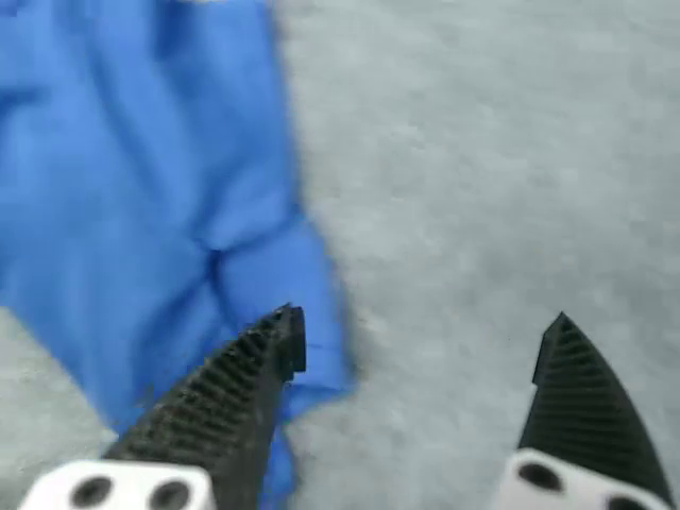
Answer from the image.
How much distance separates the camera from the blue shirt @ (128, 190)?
Its depth is about 9.2 in.

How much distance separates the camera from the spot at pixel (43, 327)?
Its depth is about 9.5 in.

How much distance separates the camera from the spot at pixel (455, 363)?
Its depth is about 9.0 in.

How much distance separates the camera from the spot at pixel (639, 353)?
Its depth is about 8.7 in.

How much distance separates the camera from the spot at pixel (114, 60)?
Its depth is about 9.1 in.

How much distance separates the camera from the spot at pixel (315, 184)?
Its depth is about 9.0 in.

